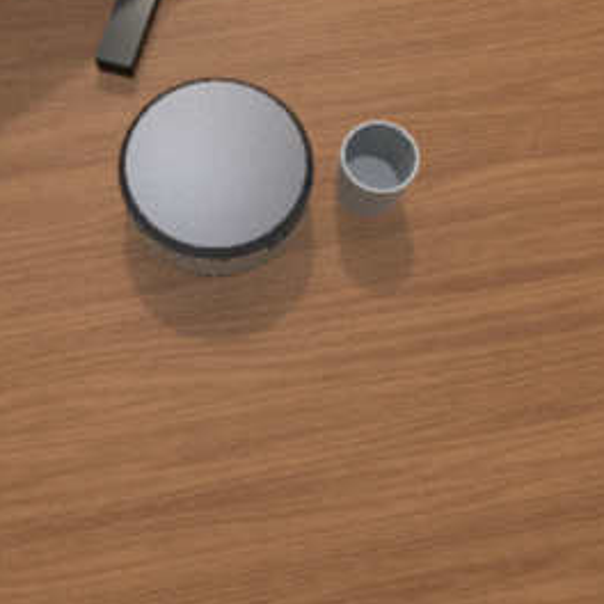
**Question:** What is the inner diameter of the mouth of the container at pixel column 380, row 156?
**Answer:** 3.1 cm

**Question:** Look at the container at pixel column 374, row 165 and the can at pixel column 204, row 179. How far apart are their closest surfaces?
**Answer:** 1.1 cm

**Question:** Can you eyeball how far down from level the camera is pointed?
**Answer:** 76 degrees

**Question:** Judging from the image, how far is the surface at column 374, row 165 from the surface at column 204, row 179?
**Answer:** 8.5 cm

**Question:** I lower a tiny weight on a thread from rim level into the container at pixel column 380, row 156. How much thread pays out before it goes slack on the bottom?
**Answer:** 3.2 cm

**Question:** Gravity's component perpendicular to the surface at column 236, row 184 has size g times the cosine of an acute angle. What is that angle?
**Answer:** 0 degrees

